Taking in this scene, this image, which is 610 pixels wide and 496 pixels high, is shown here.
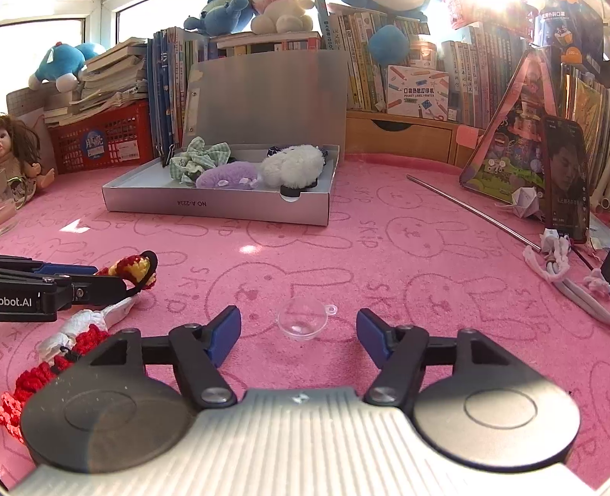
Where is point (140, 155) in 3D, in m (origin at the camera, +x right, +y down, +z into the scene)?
(-0.366, -0.205, 0.539)

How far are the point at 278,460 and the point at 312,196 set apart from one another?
24.8cm

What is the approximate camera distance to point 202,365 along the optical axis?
69mm

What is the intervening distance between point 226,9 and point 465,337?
26.41 inches

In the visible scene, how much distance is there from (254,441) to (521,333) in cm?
20.4

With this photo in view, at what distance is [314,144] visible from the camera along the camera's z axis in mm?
476

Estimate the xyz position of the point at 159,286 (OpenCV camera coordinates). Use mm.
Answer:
(-114, 30, 203)

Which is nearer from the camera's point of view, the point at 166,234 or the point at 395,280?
the point at 395,280

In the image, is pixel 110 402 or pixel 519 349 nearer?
pixel 110 402

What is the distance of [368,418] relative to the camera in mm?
49

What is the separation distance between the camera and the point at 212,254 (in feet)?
0.797

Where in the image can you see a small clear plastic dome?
[302, 319]

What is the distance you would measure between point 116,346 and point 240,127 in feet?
1.627

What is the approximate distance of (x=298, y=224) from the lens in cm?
29.1

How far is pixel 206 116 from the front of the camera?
0.494 meters

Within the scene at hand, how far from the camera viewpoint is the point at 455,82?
0.425 meters

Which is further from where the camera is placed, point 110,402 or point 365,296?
point 365,296

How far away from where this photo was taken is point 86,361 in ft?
0.200
